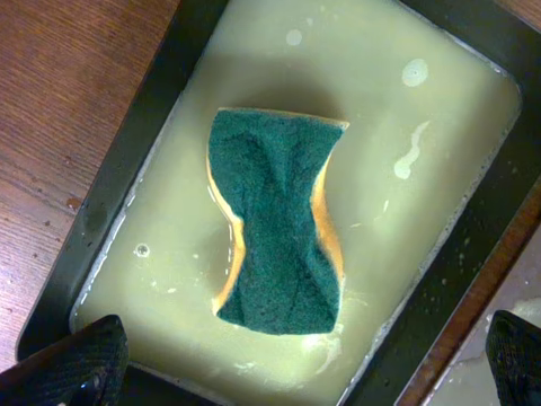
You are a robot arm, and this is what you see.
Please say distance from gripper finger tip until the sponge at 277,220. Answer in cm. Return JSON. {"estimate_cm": 9.3}
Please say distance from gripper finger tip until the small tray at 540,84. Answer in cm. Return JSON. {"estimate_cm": 19.0}
